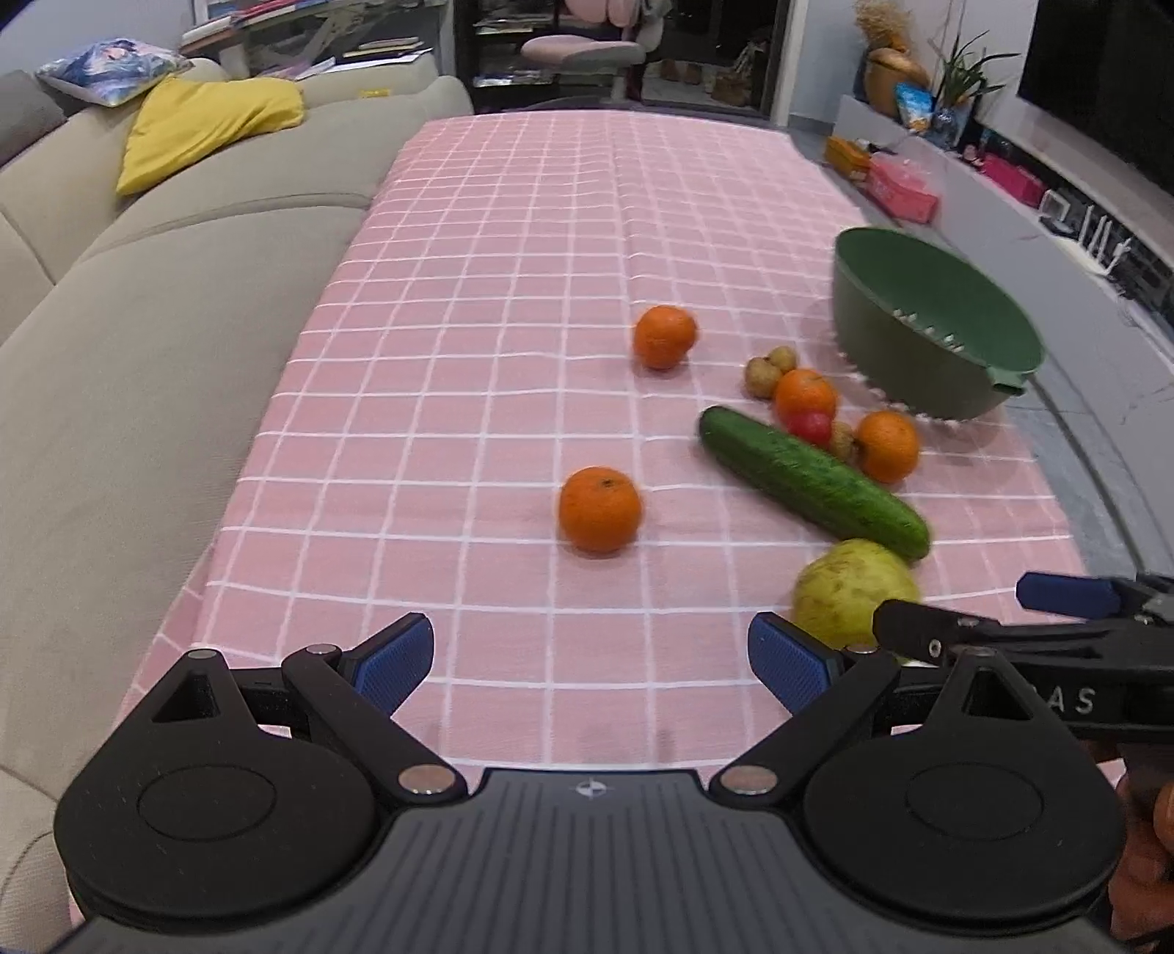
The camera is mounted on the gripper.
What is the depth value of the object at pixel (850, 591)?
21.9 centimetres.

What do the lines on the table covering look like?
They are white lines that cross to form a grid.

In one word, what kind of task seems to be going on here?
Grasping

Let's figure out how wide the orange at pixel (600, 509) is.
4.4 centimetres.

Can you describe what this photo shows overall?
A gripper with blue pads is held over a covered table in a living room, with fruit, a cucumber and a green basket on it. A pale sofa runs along the left, and a low unit with a plant and other household items is on the right. Part of a second gripper and a hand show at the lower right.

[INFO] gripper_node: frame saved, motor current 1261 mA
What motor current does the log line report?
1261 mA

